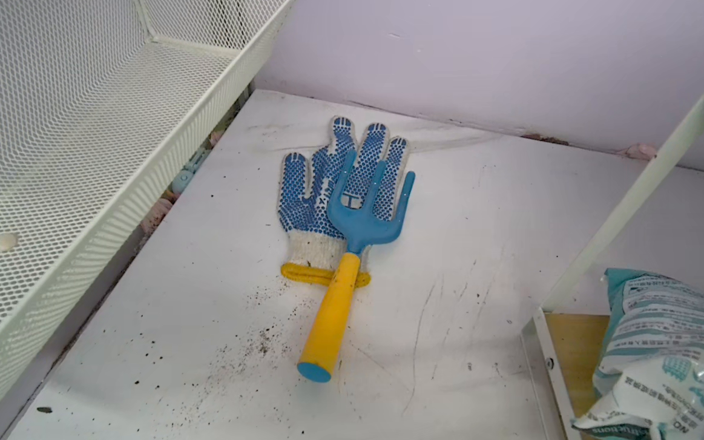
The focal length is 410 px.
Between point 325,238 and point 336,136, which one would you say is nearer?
point 325,238

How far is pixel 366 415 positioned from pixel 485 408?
0.084 meters

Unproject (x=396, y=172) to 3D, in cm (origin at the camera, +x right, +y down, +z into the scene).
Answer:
(4.4, -4.4, 43.1)

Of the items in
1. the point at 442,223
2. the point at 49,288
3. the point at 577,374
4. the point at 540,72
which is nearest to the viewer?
the point at 49,288

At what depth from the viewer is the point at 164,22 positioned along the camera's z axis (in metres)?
0.322

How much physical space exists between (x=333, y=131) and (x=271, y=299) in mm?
209

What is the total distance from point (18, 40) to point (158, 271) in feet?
0.599

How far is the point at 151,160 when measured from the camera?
6.16 inches

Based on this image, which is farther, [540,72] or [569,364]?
[540,72]

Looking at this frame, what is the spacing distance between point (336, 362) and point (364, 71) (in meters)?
0.327

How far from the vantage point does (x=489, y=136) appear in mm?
485

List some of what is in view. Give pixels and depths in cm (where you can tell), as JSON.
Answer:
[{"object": "yellow handle", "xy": [336, 303], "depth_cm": 30.7}, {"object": "white mesh rack", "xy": [7, 152]}, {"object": "blue-dotted work glove", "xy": [309, 196], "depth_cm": 40.5}]

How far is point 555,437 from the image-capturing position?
0.273 meters

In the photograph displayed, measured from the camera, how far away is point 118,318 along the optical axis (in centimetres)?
31.6

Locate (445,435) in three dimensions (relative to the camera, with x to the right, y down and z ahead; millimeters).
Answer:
(63, 138, 270)

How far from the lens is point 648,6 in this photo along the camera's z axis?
1.248ft

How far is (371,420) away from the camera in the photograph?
0.899 ft

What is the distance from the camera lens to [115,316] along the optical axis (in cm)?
31.8
